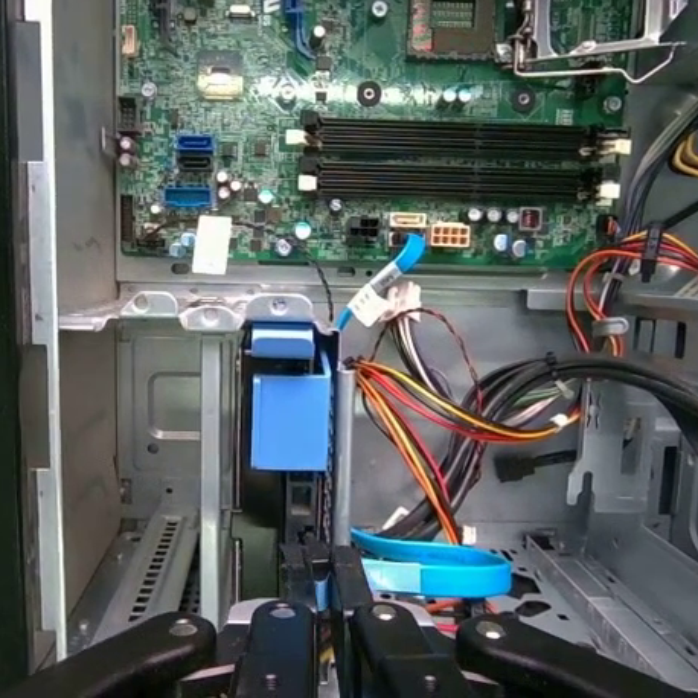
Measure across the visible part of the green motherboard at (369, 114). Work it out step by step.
Physical size ≈ 24.2 cm
Endpoints: (118, 110), (621, 119)
Size in the image = sqrt((621 - 118)^2 + (119 - 110)^2) = 503 px
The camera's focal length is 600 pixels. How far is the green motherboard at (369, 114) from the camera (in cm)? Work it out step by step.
Distance from the camera = focal length * physical size / size in the image = 600 * 24.2 / 503 = 28.9 cm
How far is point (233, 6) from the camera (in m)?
0.280
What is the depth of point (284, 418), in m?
0.162
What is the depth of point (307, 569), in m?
0.145
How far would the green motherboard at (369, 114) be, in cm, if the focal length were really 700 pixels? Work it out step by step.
Distance from the camera = focal length * physical size / size in the image = 700 * 24.2 / 503 = 33.7 cm
